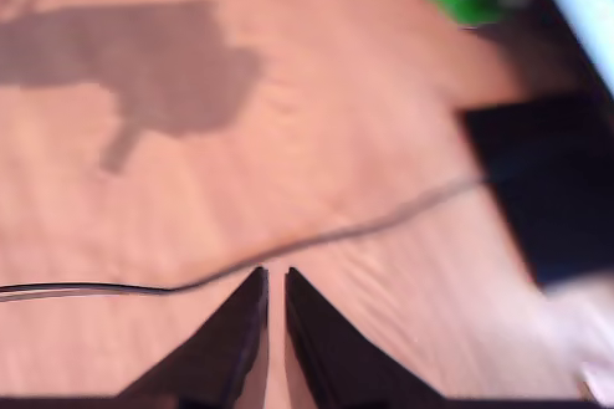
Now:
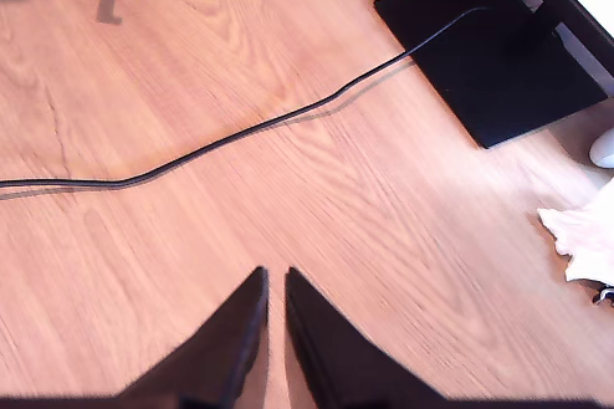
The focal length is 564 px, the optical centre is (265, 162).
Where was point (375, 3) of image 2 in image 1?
[459, 113]
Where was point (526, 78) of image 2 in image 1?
[607, 216]
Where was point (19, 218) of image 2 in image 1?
[72, 316]
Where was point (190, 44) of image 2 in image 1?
[258, 145]
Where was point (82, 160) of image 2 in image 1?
[138, 263]
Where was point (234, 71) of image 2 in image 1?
[296, 179]
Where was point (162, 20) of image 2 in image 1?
[235, 117]
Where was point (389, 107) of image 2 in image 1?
[449, 234]
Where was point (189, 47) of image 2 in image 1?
[256, 149]
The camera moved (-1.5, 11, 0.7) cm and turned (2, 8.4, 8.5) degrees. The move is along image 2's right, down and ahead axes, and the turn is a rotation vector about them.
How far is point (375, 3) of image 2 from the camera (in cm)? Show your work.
Same point in image 1: (459, 113)
Lens distortion: small
Without the rotation = (459, 113) rotated by (-2, -8.4, -8.5) degrees = (363, 113)
Disparity in y = 113 − 3 = 110 px
Pixels from centre = 113 − 162 = -49 px
Depth = (focal length × move down − pixels from centre × move ahead) / disparity = (564 × 11 − (-49) × 0.7) / 110 = (6204 − (-34.3)) / 110 = 6238.3 / 110 = 56.7 cm
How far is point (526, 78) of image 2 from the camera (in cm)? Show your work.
Same point in image 1: (607, 216)
Lens distortion: small
Without the rotation = (607, 216) rotated by (-2, -8.4, -8.5) degrees = (509, 189)
Disparity in y = 189 − 78 = 111 px
Pixels from centre = 189 − 162 = 27 px
Depth = (focal length × move down − pixels from centre × move ahead) / disparity = (564 × 11 − 27 × 0.7) / 111 = (6204 − 18.9) / 111 = 6185.1 / 111 = 55.7 cm
